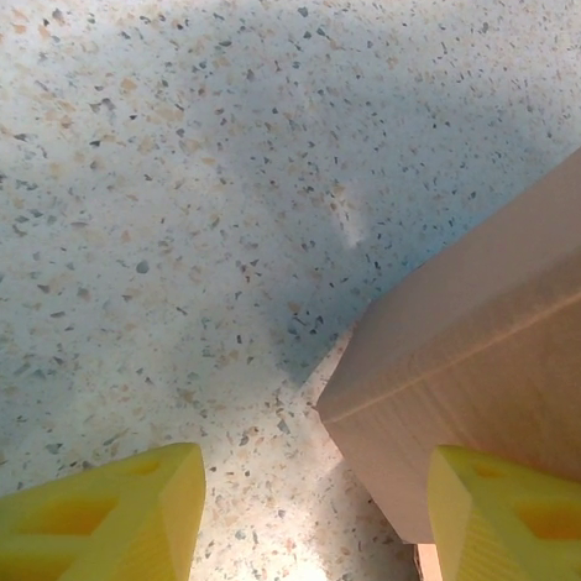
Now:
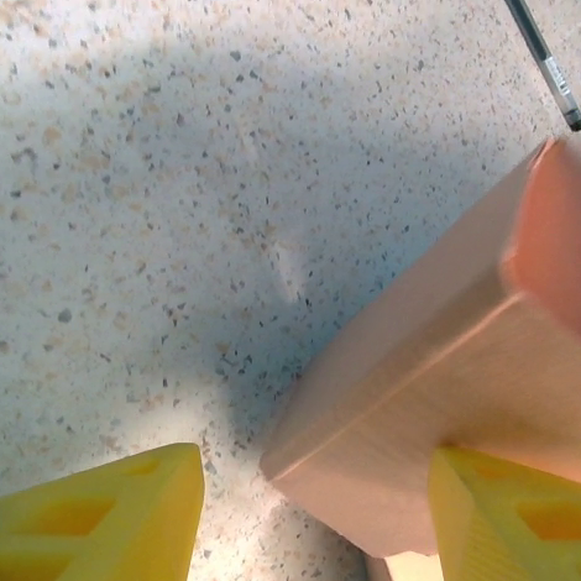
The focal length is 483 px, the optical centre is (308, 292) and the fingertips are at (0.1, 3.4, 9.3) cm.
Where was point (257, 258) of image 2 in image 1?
[327, 218]
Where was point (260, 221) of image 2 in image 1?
[329, 181]
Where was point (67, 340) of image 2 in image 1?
[145, 291]
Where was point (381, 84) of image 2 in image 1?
[446, 46]
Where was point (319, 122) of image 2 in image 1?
[386, 83]
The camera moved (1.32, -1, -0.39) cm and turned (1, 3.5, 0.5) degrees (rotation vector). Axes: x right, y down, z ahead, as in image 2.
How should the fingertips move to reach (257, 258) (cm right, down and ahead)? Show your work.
Same point in image 1: (327, 218)
Lens distortion: small
Without the rotation = (327, 218) rotated by (-1, -3.5, -0.5) degrees = (297, 227)
Shift in x = 297 − 257 = 40 px
Pixels from centre = 297 − 308 = -11 px
Depth = (focal length × move right − pixels from centre × move ahead) / shift = (483 × 1.32 − (-11) × (-0.39)) / 40 = (637.56 − 4.29) / 40 = 633.27 / 40 = 15.8 cm
Right of the camera = (x − centre x) × depth / focal length = (257 − 308) × 15.8 / 483 = -1.7 cm
Down from the camera = (y − centre y) × depth / focal length = (258 − 292) × 15.8 / 483 = -1.1 cm
From the fingertips = (right, down, depth) − fingertips = (-1.7, -1.1, 15.8) − (0.1, 3.4, 9.3) = (-1.8, -4.5, 6.5) cm
Is that point where the fingertips would close? no
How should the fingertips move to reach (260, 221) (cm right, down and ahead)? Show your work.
Same point in image 1: (329, 181)
Lens distortion: small
Without the rotation = (329, 181) rotated by (-1, -3.5, -0.5) degrees = (299, 190)
Shift in x = 299 − 260 = 39 px
Pixels from centre = 299 − 308 = -9 px
Depth = (focal length × move right − pixels from centre × move ahead) / shift = (483 × 1.32 − (-9) × (-0.39)) / 39 = (637.56 − 3.51) / 39 = 634.05 / 39 = 16.3 cm
Right of the camera = (x − centre x) × depth / focal length = (260 − 308) × 16.3 / 483 = -1.6 cm
Down from the camera = (y − centre y) × depth / focal length = (221 − 292) × 16.3 / 483 = -2.4 cm
From the fingertips = (right, down, depth) − fingertips = (-1.6, -2.4, 16.3) − (0.1, 3.4, 9.3) = (-1.7, -5.8, 7.0) cm
Is that point where the fingertips would close? no
